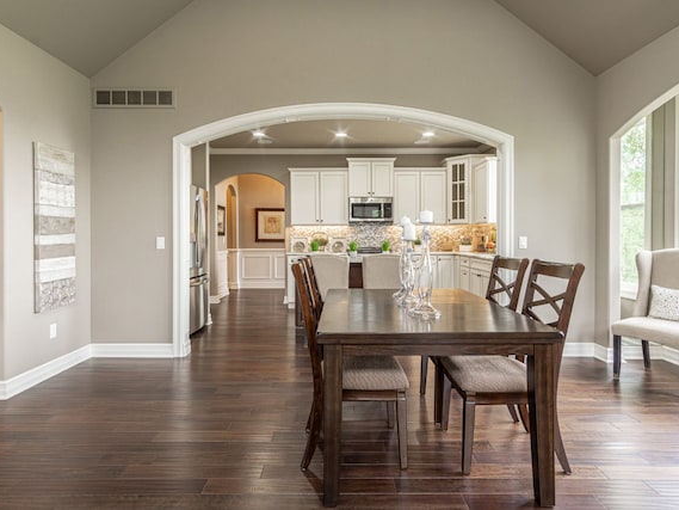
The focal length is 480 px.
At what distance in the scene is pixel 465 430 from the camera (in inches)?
94.6

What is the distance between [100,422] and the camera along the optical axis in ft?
10.3

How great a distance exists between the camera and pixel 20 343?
384cm

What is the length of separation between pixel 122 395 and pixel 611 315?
4.49 metres

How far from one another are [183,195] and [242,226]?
6.98m

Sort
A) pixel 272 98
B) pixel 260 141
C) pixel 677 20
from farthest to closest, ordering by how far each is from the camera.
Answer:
pixel 260 141
pixel 272 98
pixel 677 20

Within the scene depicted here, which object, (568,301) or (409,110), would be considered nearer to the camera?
(568,301)

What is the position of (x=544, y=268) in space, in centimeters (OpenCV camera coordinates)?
(119, 8, 281)

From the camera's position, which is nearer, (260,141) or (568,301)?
(568,301)

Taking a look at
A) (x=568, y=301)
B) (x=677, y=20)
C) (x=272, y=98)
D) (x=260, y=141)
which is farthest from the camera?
(x=260, y=141)

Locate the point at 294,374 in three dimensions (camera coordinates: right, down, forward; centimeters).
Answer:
(-40, 105, 425)

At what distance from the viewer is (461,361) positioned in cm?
265

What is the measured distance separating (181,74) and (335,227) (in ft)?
15.4

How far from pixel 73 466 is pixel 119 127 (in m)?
3.46

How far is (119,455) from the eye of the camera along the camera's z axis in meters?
2.65

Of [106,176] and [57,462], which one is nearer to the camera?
[57,462]

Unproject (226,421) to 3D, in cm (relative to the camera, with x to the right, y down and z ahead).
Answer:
(-74, 109, 317)

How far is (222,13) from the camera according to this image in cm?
484

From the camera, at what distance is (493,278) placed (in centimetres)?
350

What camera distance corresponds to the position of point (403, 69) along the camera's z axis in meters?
4.88

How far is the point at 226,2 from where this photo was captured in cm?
483

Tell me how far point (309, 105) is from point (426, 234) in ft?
8.75

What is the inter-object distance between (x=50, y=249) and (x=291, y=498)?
126 inches
